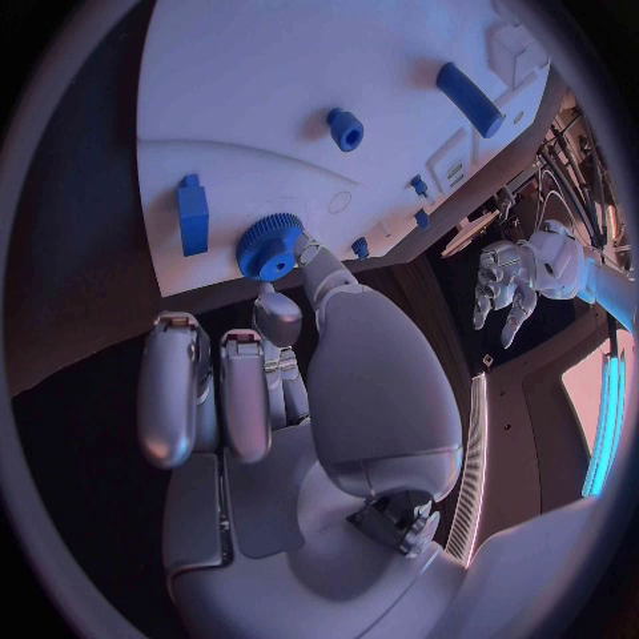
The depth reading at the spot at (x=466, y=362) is 2102 millimetres.
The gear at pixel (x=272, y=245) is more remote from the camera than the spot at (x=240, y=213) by 24 millimetres.
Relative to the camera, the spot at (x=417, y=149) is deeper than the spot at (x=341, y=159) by 22 millimetres.
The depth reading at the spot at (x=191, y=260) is 112 millimetres.
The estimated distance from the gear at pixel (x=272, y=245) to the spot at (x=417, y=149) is 144 millimetres.
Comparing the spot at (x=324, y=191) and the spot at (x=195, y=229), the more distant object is the spot at (x=324, y=191).
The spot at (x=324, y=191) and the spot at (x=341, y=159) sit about 32 millimetres from each other.
